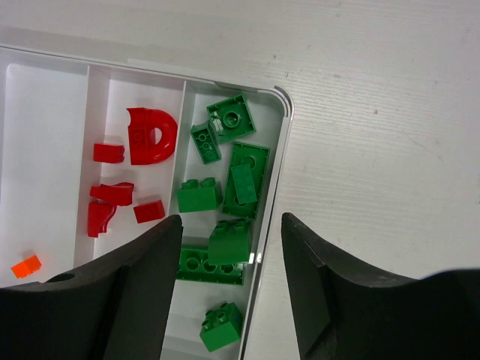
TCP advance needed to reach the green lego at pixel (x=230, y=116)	11.9 centimeters
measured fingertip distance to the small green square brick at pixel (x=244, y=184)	9.5 centimeters
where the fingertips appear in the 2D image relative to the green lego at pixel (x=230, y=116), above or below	below
